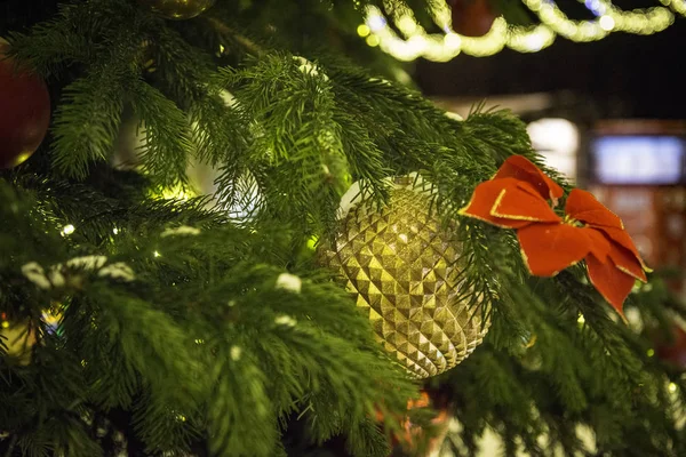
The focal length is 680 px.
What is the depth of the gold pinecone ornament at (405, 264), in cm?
45.2
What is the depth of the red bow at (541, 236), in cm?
39.7
